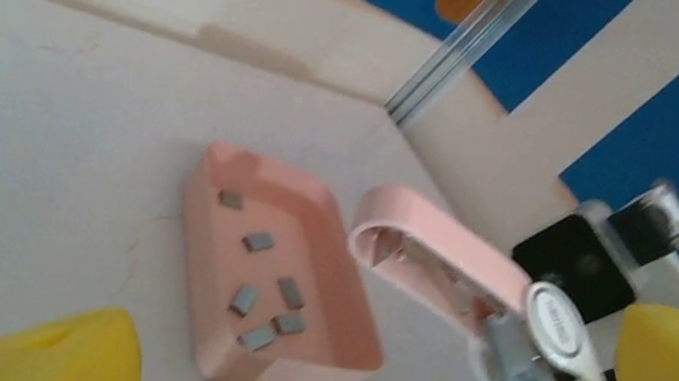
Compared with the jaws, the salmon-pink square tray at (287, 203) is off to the left.
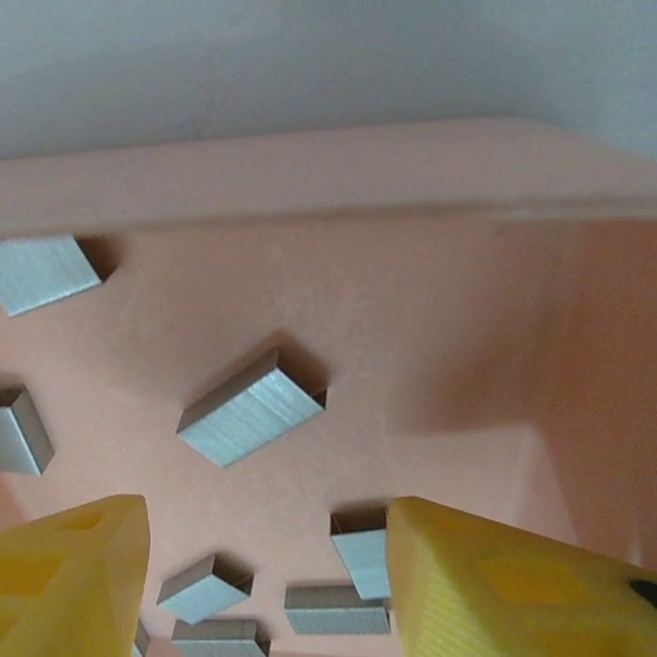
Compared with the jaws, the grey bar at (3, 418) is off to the left.
